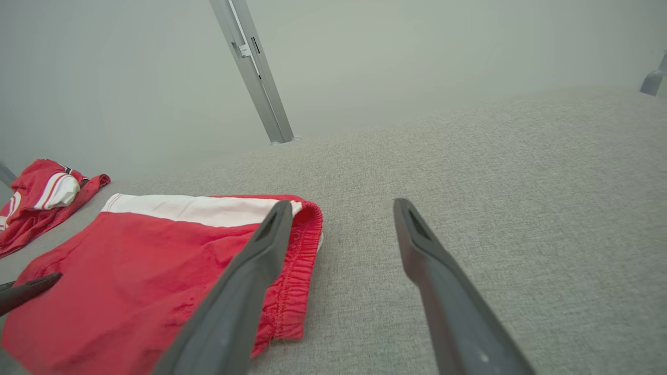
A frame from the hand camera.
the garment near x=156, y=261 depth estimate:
9 inches.
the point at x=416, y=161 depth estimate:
11 inches.
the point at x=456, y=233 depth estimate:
8 inches.
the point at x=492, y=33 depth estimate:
22 inches.
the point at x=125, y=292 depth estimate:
8 inches.
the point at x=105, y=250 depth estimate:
10 inches.
